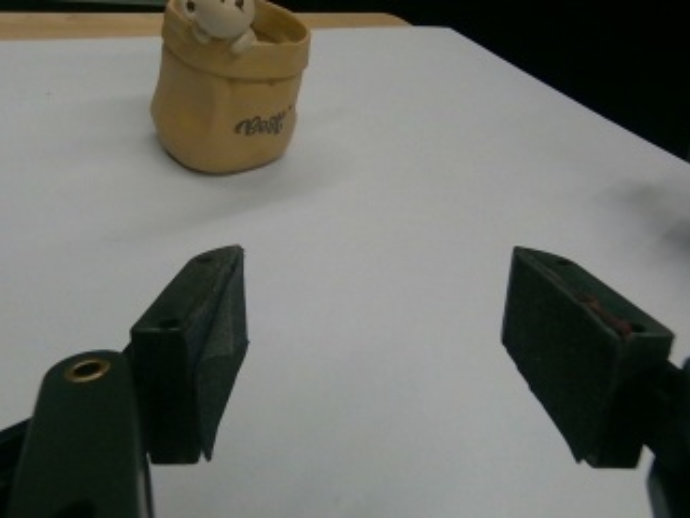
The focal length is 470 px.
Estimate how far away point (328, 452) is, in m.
0.168
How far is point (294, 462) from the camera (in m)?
0.161
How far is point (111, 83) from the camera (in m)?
0.320
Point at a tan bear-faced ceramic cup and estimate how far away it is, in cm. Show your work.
Pixel: (227, 91)
Edges: (160, 75), (296, 95)
Size in the image = √((296 − 160)² + (95 − 75)²) = 137 px
Actual size ≈ 7.5 cm
Distance = focal length × actual size ÷ size in the image = 470 × 7.5 ÷ 137 = 25.7 cm
